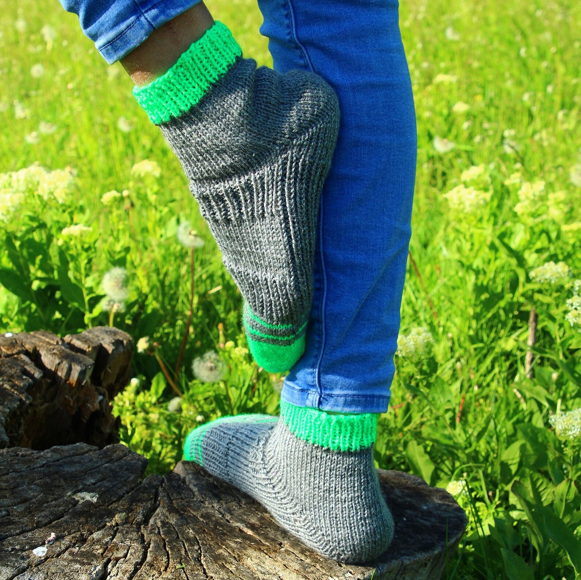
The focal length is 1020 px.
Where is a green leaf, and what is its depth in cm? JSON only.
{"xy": [419, 461], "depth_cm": 112.6}
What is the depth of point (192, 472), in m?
1.047
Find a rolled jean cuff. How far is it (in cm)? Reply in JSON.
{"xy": [334, 400], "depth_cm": 94.7}
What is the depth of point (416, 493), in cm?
105.1
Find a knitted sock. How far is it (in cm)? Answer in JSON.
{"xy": [253, 176], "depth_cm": 88.0}
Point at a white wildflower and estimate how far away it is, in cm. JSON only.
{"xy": [467, 199], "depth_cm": 135.8}
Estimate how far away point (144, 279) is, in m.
1.448
